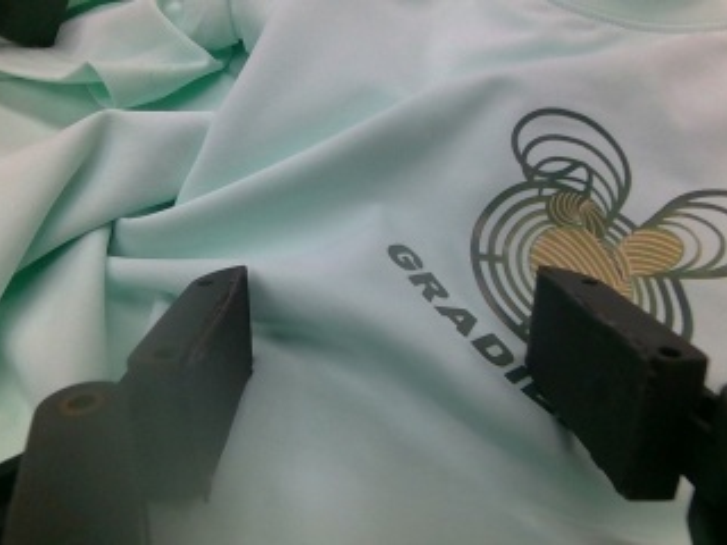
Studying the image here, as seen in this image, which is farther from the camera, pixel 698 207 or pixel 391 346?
pixel 698 207

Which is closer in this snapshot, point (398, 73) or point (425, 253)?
point (425, 253)

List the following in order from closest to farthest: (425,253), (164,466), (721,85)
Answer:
(164,466) → (425,253) → (721,85)

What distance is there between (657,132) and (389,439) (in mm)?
106

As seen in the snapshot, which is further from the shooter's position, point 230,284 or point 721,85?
point 721,85

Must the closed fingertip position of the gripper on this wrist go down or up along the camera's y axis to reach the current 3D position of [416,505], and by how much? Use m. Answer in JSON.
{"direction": "down", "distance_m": 0.036}

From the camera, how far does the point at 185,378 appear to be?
0.066m

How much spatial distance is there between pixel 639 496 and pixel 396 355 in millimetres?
44

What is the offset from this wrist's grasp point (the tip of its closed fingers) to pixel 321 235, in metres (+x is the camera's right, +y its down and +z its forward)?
(-0.015, -0.015, 0.001)

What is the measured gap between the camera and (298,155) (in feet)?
0.392

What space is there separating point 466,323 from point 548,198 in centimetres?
4.0

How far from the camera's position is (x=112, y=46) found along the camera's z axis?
158 mm

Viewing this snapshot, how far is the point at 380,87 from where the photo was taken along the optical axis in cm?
14.1

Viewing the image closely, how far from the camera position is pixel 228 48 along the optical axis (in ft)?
0.546

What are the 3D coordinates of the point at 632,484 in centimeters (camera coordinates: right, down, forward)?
(3.8, 3.0, 7.0)

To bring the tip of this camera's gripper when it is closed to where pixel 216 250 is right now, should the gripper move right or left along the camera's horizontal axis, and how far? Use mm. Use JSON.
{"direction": "left", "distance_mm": 40}

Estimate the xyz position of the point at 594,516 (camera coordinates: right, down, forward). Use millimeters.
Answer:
(41, 44, 89)

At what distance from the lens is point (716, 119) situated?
13.5cm

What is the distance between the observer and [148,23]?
0.527 feet

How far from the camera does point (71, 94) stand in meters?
0.154

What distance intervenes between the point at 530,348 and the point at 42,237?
11.3cm

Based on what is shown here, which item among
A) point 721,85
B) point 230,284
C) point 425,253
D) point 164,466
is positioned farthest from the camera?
point 721,85

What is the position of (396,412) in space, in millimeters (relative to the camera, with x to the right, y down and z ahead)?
(6, 27, 94)

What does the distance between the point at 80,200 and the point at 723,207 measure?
0.506ft

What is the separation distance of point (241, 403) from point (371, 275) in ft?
0.118

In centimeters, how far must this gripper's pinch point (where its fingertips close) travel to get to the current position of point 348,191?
2.8

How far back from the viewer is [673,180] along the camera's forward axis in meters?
0.123
